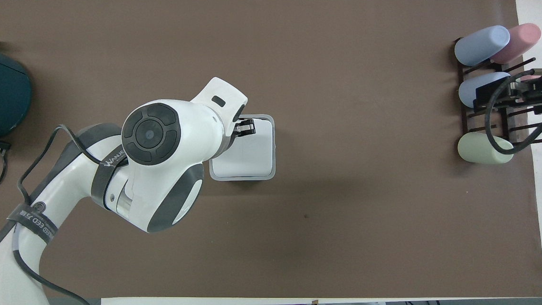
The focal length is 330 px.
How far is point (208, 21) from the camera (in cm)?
88.9
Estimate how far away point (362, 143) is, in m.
0.85
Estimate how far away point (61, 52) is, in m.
0.88
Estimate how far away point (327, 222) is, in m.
0.84
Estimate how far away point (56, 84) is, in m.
0.88
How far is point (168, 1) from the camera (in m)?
0.89
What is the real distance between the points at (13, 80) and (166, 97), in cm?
36.9
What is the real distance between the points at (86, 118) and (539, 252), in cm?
120.6
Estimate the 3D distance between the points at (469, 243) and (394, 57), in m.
0.51
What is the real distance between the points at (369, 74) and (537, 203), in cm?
54.0
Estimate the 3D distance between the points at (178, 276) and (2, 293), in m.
0.54
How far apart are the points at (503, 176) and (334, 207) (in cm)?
44.8
